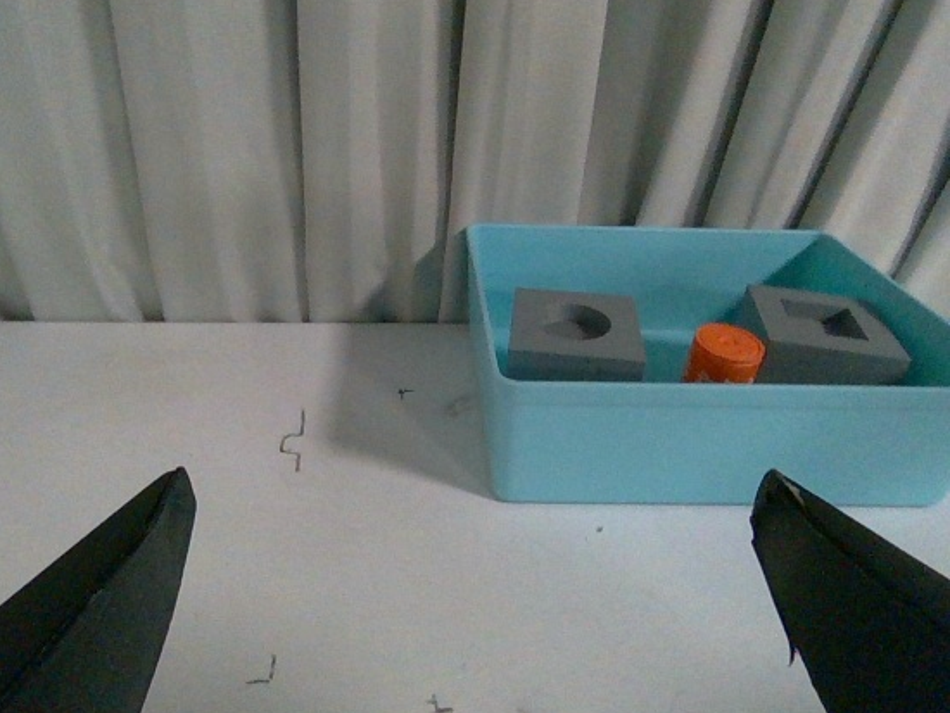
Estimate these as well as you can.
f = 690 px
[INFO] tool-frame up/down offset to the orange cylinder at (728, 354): down by 0.166 meters
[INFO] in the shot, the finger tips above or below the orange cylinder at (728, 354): below
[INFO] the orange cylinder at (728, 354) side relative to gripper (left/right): right
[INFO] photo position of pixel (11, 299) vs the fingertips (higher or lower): higher
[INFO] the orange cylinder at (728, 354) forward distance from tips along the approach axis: 0.301 meters
